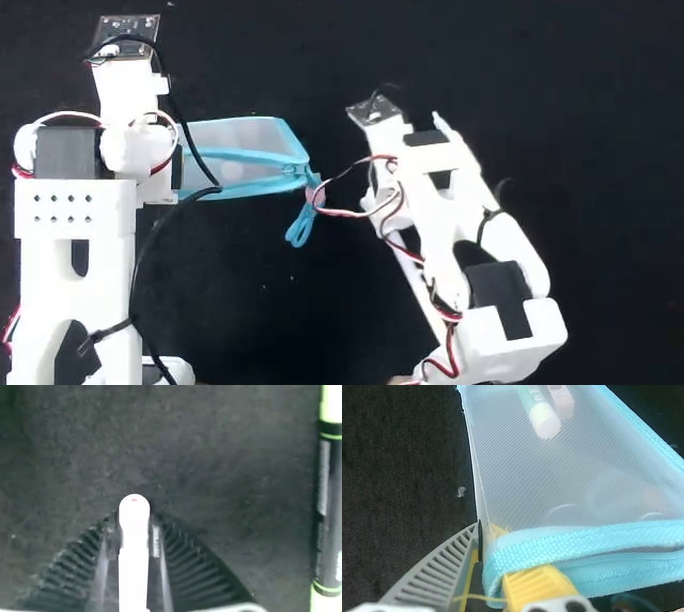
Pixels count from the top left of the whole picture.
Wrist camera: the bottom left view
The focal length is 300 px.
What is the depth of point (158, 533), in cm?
11.9
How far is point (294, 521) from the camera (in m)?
0.118
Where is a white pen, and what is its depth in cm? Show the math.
Pixel: (133, 556)
Opposite edges: (118, 570), (147, 569)
Size in the image = √((147 − 118)² + (570 − 569)²) = 29 px
True size ≈ 1.3 cm
Depth = focal length × true size / size in the image = 300 × 1.3 / 29 = 13.4 cm
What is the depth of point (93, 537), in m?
0.111
